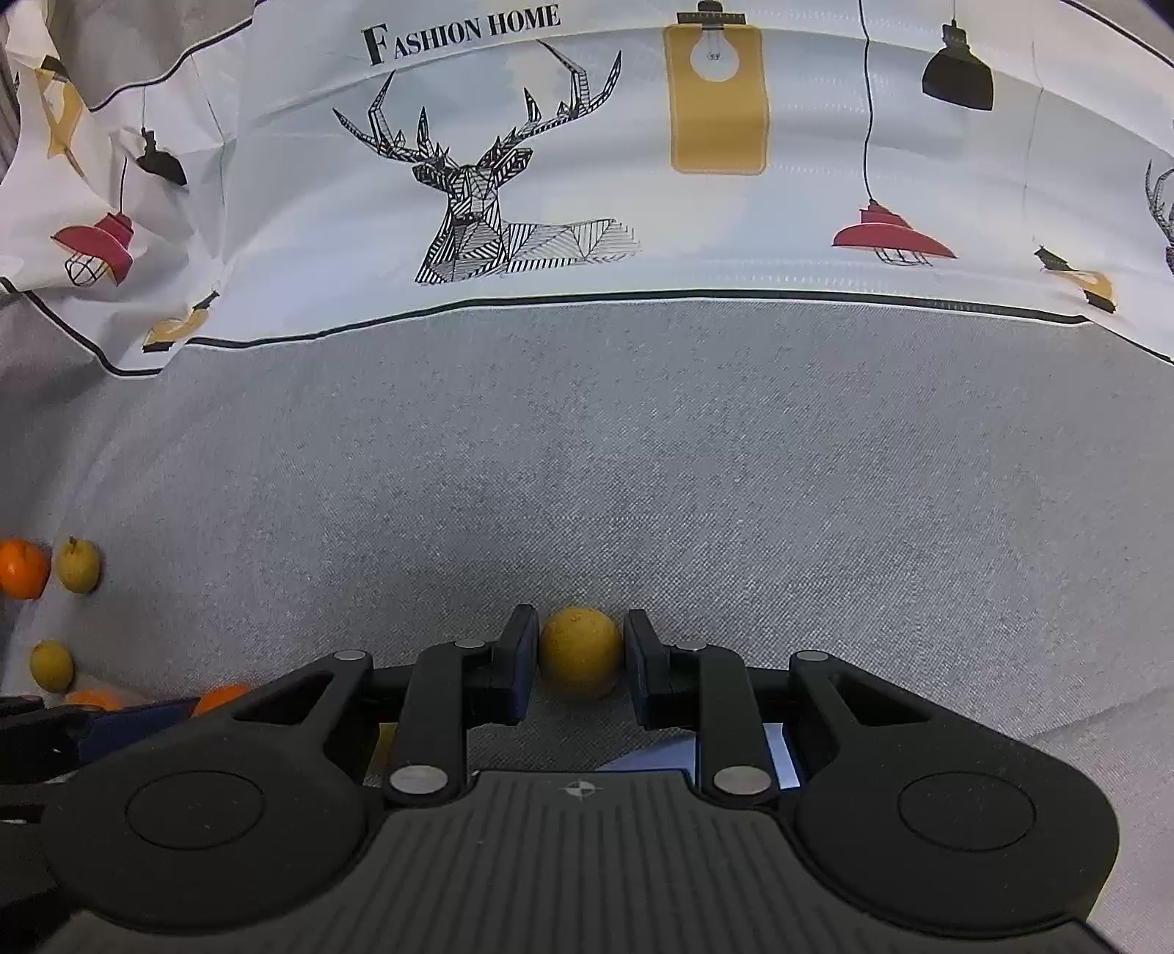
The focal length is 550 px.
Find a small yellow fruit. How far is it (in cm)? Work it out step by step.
Location: (578, 659)
Opposite edges: (581, 607), (581, 701)
Apparent span = 701 − 607 = 94 px
Real span ≈ 2.4 cm
Distance = focal length × real span / apparent span = 550 × 2.4 / 94 = 14.0 cm
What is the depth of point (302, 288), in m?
0.30
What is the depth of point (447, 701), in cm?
7.8
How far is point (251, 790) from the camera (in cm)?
4.9
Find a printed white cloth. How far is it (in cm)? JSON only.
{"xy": [588, 162], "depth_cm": 30.2}
